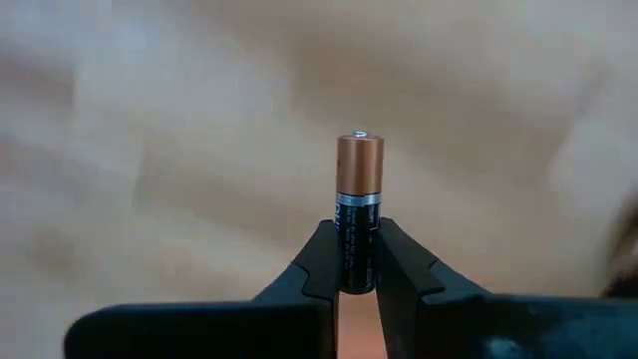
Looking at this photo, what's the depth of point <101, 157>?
8.9 inches.
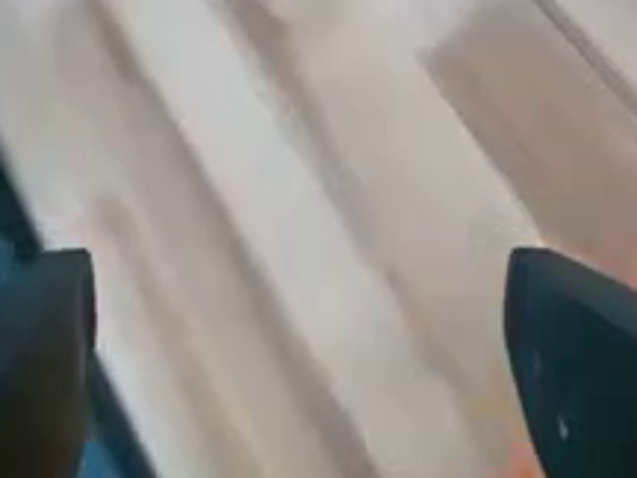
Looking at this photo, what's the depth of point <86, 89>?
13.9 inches.
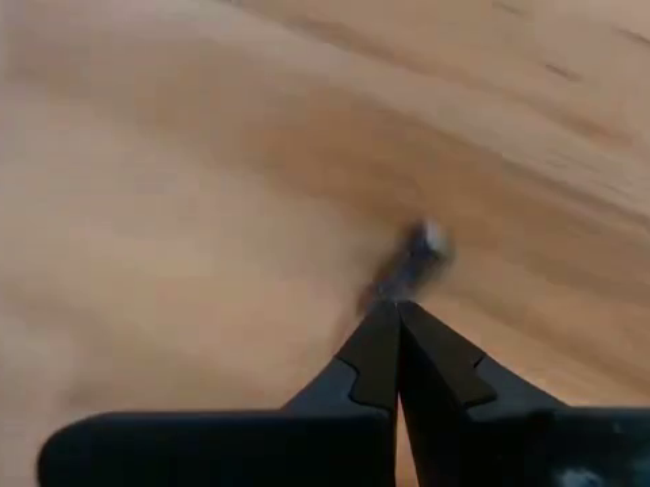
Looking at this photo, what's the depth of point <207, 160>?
5.6 inches.
